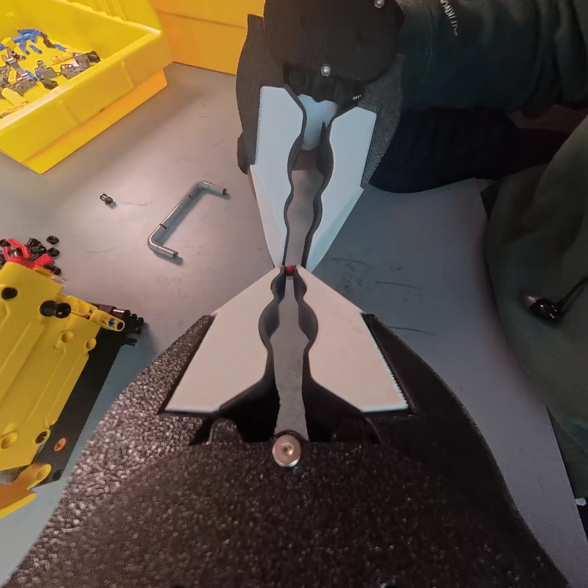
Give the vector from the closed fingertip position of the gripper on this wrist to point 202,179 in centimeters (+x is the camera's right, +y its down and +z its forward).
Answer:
(-9.3, -10.1, 9.7)

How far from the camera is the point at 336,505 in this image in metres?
0.044

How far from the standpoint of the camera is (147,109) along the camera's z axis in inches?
11.65

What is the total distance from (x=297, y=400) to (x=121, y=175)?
27.7cm

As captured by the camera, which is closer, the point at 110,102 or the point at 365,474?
the point at 365,474

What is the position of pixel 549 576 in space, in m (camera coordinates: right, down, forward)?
(0.042, 0.046, 0.040)

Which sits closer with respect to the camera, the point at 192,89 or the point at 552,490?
the point at 552,490

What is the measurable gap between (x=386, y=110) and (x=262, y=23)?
0.079 m

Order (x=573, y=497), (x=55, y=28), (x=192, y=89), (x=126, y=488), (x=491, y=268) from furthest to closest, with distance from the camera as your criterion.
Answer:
(x=55, y=28) > (x=192, y=89) > (x=491, y=268) > (x=573, y=497) > (x=126, y=488)

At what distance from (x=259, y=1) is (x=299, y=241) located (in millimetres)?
248

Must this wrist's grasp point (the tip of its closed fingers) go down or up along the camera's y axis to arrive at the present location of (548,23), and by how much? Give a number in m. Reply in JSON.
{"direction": "up", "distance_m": 0.211}

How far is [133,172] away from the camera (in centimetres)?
25.4

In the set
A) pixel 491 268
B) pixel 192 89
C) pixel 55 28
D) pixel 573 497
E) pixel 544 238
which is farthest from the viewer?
pixel 55 28

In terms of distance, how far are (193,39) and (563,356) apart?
47.6 cm

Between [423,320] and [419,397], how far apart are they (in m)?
0.138

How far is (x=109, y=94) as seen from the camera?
25.2cm

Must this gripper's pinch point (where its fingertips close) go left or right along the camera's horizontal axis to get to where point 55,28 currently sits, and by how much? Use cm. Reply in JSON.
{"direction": "left", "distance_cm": 32.6}

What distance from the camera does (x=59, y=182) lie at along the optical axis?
24.9 centimetres

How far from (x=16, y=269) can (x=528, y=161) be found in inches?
15.90

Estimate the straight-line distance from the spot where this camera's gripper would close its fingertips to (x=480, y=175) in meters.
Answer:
0.235

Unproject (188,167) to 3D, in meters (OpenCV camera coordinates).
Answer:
(-0.110, -0.132, 0.257)

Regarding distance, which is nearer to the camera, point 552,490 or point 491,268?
point 552,490

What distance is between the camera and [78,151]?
0.267 meters

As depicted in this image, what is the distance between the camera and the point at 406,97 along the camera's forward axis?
0.226 m

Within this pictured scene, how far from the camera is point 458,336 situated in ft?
0.601

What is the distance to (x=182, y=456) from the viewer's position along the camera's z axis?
0.051 meters

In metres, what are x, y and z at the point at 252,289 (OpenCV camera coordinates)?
(-0.019, -0.002, 0.113)
